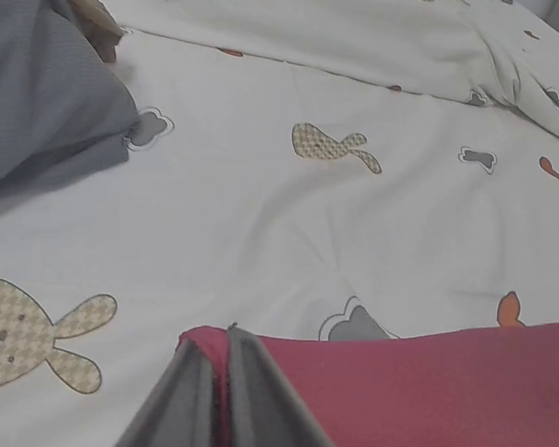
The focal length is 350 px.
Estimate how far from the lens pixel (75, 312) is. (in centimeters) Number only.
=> 16.4
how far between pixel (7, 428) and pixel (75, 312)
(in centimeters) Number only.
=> 6.6
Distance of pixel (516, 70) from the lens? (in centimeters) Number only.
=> 43.5
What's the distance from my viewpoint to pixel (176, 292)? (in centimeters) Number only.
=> 18.9
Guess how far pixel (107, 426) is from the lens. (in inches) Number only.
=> 5.5
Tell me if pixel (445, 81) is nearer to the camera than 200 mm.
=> No
